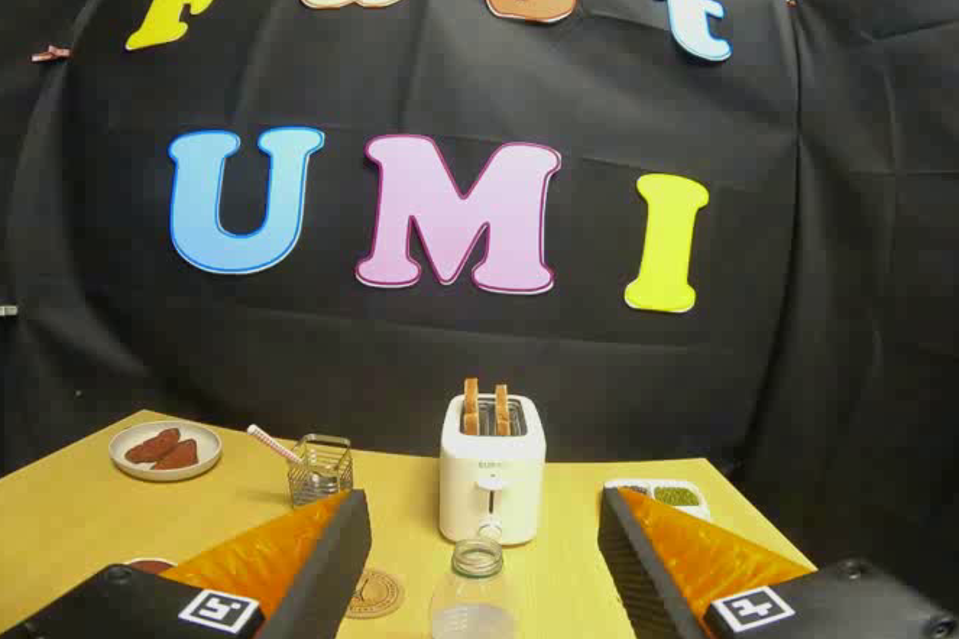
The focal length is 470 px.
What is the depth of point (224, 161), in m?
0.77
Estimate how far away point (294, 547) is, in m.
0.10
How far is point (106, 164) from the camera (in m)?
0.74
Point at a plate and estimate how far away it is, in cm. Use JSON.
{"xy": [128, 438], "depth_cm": 60.4}
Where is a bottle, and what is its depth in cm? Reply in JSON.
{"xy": [475, 607], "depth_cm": 22.6}
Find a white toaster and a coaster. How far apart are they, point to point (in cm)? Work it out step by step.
White toaster: pixel (488, 463), depth ≈ 48.9 cm
Coaster: pixel (379, 590), depth ≈ 40.4 cm
Difference across the image ≈ 18.7 cm
Depth difference = 48.9 − 40.4 = 8.5 cm
Straight-line distance = √(difference across the image² + depth difference²) = √(18.7² + 8.5²) = 20.5 cm
